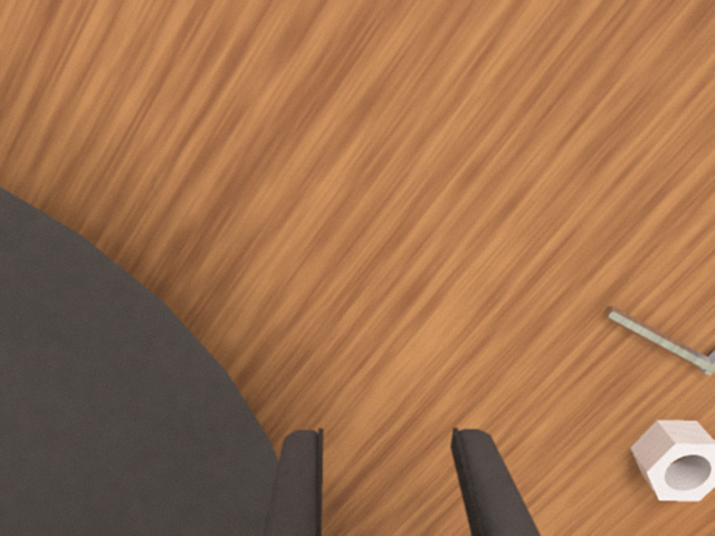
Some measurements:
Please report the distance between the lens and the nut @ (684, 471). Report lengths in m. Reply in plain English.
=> 0.160 m, roughly.
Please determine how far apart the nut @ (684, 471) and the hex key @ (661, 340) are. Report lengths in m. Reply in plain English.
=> 0.045 m or so.
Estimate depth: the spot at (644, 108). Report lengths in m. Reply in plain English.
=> Approximately 0.126 m.
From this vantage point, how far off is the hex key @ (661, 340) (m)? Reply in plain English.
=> Somewhere near 0.145 m.
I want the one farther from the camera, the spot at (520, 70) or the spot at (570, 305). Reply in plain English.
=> The spot at (570, 305), by depth.
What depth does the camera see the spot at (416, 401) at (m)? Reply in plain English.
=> Around 0.155 m.
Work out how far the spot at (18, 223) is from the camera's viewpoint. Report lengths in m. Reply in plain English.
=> Looks like 0.116 m.
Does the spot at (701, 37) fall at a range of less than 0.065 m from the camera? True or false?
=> False
